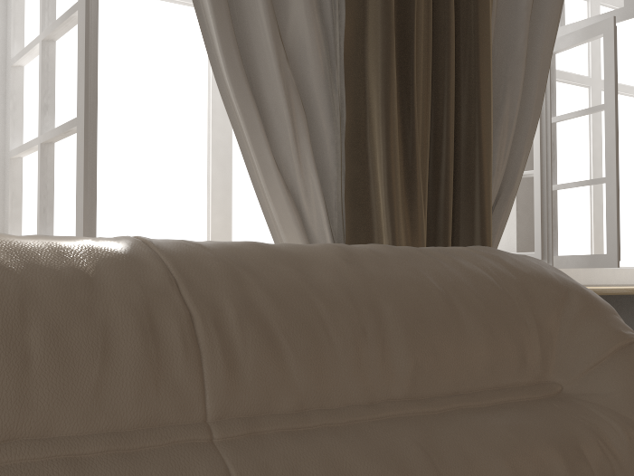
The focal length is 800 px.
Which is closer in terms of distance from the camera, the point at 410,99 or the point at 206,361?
the point at 206,361

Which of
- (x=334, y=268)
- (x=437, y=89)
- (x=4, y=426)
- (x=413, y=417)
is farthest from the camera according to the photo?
(x=437, y=89)

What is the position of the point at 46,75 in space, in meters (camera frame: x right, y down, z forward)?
(-0.71, -0.43, 2.08)

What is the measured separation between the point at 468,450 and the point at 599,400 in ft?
1.06

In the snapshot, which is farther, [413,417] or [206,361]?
[413,417]

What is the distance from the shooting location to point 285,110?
1.92 m

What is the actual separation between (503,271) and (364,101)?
2.49 feet

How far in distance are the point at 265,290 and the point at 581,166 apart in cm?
329

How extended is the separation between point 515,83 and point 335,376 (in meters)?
1.60

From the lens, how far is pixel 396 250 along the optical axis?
1339 mm

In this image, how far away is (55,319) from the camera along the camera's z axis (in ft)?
2.84

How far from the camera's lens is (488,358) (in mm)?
1209

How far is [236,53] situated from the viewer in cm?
186

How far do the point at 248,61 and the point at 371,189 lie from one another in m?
0.43

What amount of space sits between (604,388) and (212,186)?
172 cm

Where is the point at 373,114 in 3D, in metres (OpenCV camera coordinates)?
(0.14, -0.30, 1.98)

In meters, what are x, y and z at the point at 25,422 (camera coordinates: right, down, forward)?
(-0.30, 0.19, 0.80)

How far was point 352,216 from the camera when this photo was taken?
1963mm

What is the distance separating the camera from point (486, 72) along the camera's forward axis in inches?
86.5

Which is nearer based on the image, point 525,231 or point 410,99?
point 410,99

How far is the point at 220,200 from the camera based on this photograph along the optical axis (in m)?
2.77

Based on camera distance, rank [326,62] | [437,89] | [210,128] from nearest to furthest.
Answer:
1. [326,62]
2. [437,89]
3. [210,128]

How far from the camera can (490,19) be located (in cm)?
222
